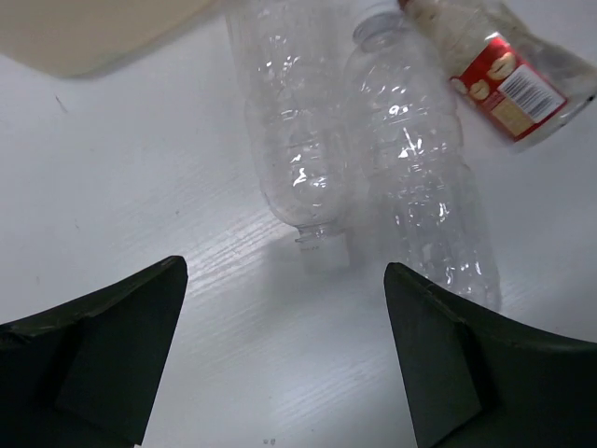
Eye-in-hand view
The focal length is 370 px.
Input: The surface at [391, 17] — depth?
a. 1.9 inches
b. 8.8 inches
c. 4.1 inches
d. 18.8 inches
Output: b
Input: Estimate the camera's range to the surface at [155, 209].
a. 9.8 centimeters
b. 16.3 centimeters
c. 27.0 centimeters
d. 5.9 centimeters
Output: c
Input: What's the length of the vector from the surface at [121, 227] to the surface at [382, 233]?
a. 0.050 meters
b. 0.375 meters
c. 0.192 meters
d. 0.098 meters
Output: c
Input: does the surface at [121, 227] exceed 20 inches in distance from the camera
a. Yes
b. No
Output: b
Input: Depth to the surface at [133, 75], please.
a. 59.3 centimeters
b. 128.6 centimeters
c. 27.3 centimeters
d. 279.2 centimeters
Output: c
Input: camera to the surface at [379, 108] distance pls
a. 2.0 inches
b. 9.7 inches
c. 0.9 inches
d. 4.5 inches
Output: b
